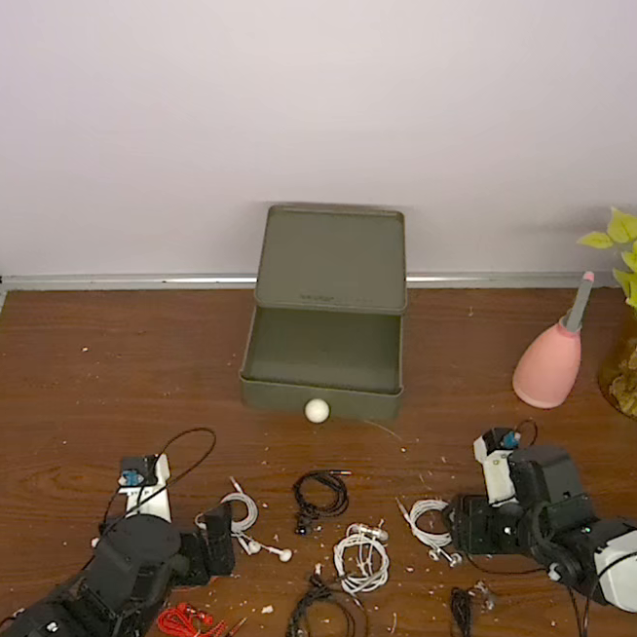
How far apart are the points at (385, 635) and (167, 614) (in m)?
0.268
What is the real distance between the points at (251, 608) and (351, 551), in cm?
14.6
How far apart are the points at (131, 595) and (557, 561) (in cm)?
39.7
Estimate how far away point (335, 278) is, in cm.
94.9
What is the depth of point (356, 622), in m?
0.853
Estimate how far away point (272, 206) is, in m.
1.039
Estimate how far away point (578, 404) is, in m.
1.070
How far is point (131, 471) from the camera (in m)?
0.695
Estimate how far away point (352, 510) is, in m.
0.961
